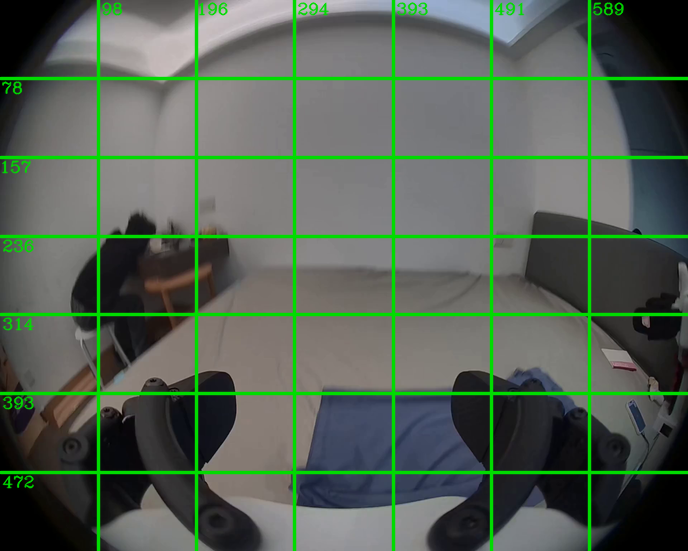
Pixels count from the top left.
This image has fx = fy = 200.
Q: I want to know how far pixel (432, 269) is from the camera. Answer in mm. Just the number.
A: 1287
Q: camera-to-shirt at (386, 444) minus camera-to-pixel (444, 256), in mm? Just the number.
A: -940
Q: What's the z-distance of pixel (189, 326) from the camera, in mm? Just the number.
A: 676
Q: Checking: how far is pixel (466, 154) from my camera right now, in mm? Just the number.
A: 1012
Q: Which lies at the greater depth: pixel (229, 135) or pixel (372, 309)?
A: pixel (229, 135)
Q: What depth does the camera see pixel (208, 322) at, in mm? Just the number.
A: 716
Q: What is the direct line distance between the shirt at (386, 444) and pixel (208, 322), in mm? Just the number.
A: 781
